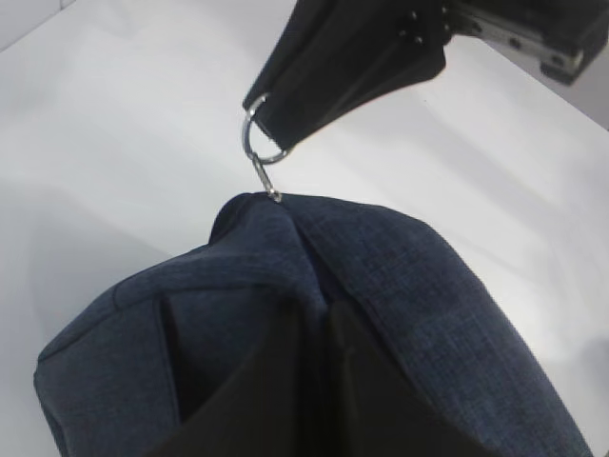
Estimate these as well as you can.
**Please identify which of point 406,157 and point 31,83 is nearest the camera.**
point 31,83

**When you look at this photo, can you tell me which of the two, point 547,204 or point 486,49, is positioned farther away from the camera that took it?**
point 486,49

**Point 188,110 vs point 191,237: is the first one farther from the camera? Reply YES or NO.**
YES

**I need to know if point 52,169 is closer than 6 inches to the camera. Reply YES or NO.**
NO

